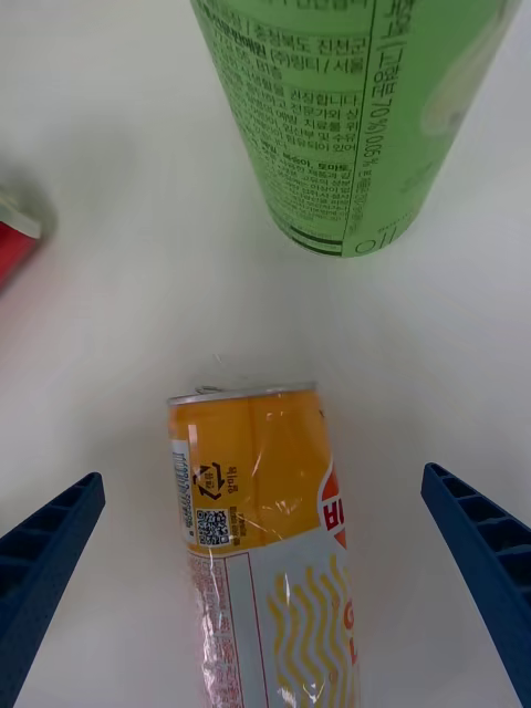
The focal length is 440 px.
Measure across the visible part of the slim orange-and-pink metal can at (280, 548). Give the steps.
Actual size ≈ 5.1 cm
Endpoints: (189, 561), (347, 539)
Size in the image = √((347 − 189)² + (561 − 539)²) = 160 px
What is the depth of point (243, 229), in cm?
18.4
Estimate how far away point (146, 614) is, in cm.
17.9
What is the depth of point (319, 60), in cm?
6.7
